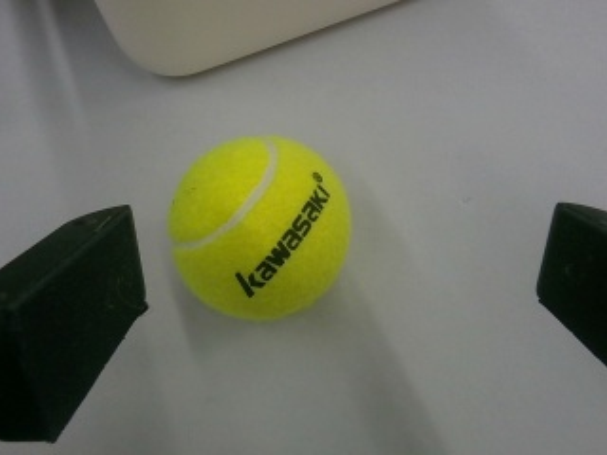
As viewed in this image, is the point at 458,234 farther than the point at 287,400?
Yes

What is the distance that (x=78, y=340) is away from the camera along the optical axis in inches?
2.74

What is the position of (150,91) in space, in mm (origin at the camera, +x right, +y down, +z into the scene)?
(-85, -75, 229)

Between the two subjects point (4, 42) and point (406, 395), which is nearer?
point (406, 395)

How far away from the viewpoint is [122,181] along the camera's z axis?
203 millimetres

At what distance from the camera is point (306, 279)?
0.132 meters

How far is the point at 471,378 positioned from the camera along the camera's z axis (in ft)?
0.526

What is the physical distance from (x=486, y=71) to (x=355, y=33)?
8.1 centimetres

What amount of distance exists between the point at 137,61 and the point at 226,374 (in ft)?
0.550

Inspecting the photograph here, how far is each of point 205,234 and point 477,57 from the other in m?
0.204

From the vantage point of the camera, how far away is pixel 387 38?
0.249 meters

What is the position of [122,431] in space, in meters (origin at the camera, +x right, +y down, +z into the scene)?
(-0.067, 0.076, 0.153)

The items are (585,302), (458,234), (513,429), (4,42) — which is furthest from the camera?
(4,42)

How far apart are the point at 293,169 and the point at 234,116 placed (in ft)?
0.344

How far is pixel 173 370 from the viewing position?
16.2 cm

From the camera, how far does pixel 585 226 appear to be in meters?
0.077

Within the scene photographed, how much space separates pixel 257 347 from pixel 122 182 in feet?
0.347

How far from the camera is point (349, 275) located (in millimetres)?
180

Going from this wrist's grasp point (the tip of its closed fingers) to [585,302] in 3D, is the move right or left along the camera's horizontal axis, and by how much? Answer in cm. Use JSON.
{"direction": "right", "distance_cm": 4.4}

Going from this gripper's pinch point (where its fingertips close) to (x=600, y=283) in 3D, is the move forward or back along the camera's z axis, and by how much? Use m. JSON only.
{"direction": "back", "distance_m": 0.037}

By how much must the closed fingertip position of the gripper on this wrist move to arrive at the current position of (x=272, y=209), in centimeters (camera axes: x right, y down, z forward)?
(-2.0, -1.4, 1.2)

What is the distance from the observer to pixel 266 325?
17.0 cm

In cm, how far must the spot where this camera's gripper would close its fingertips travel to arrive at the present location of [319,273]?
2.4

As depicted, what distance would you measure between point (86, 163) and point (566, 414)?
0.239m

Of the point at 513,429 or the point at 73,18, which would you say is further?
the point at 73,18

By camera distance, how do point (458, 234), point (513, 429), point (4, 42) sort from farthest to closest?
point (4, 42)
point (458, 234)
point (513, 429)

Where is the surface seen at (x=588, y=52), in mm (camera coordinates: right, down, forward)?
(172, -106, 244)
